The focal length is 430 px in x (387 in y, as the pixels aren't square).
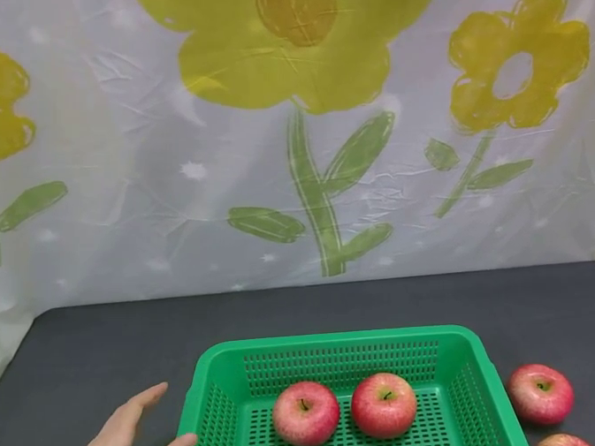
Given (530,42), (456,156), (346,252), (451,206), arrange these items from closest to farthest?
(530,42)
(456,156)
(451,206)
(346,252)

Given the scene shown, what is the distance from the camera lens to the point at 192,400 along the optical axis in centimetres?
47.5

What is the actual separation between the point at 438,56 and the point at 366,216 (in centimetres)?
26.5

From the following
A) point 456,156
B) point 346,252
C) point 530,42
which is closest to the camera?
point 530,42

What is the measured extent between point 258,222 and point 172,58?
25.5 centimetres

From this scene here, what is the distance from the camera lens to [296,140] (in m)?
0.518

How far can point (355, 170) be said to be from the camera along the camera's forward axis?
57.7 cm

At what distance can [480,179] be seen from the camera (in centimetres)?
59.4

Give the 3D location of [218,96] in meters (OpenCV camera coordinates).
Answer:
(-0.081, -0.148, 0.481)

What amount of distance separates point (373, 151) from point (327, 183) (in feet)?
0.257

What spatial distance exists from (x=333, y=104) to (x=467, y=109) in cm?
16.8

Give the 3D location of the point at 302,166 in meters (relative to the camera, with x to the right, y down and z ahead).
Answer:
(0.007, -0.079, 0.552)

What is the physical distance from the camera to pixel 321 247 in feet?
2.259

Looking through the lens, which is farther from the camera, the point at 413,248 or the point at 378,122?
the point at 413,248

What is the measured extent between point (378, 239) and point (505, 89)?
0.974ft

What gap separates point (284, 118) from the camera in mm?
492

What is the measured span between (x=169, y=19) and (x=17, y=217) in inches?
14.00

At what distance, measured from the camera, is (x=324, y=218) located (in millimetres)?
637

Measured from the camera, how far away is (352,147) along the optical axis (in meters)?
0.542

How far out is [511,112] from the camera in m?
0.523

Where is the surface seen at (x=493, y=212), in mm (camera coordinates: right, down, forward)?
(313, -21, 646)

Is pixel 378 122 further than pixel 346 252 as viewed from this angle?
No
